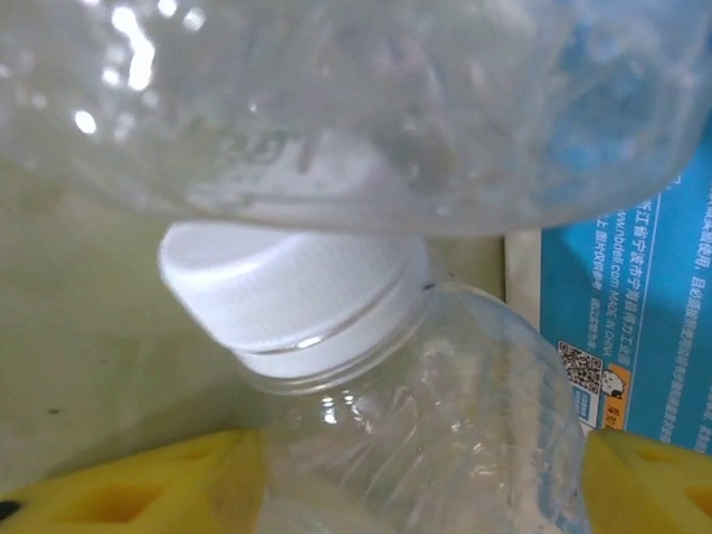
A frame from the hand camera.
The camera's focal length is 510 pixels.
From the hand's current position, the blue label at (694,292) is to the right.
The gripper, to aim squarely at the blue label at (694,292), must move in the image up.
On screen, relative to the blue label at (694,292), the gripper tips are lower.
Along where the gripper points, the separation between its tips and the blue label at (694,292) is 1.6 cm.
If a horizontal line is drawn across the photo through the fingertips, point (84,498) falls below it.
